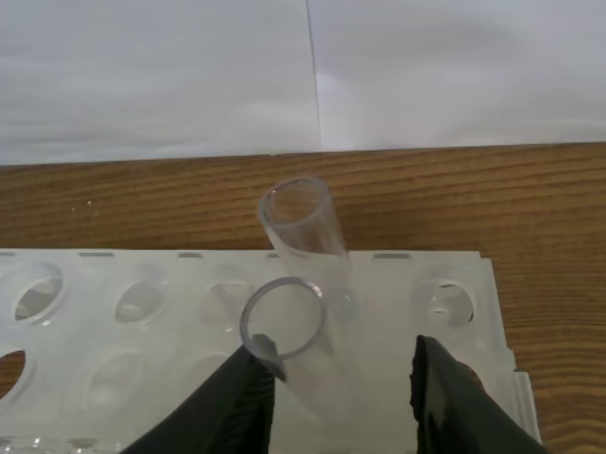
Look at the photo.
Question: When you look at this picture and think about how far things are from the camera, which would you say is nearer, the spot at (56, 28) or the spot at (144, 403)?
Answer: The spot at (144, 403)

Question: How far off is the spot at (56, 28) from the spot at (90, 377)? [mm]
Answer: Approximately 195 millimetres

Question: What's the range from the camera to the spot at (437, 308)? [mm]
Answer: Approximately 117 millimetres

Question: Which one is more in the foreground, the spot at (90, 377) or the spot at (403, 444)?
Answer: The spot at (403, 444)

